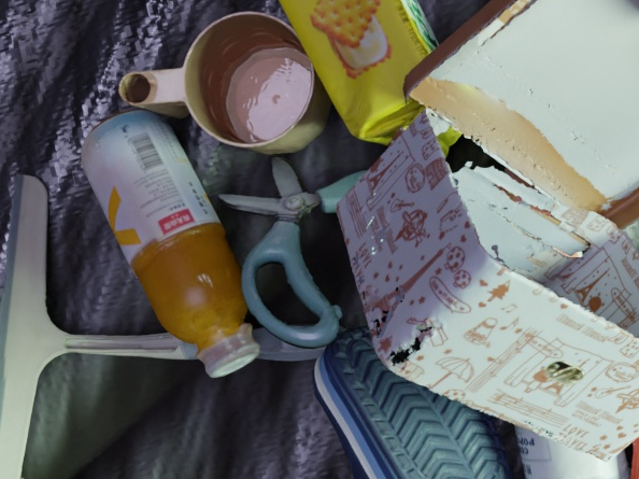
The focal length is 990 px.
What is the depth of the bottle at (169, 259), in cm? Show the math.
Opposite edges: (110, 116), (237, 369)
True size ~ 19.1 cm
Size in the image = sqrt((237 - 110)**2 + (369 - 116)**2) = 283 px
Depth = focal length * true size / size in the image = 990 * 19.1 / 283 = 66.8 cm
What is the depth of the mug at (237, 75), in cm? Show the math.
Opposite edges: (124, 75), (305, 148)
True size ~ 13.0 cm
Size in the image = sqrt((305 - 124)**2 + (148 - 75)**2) = 195 px
Depth = focal length * true size / size in the image = 990 * 13.0 / 195 = 66.0 cm
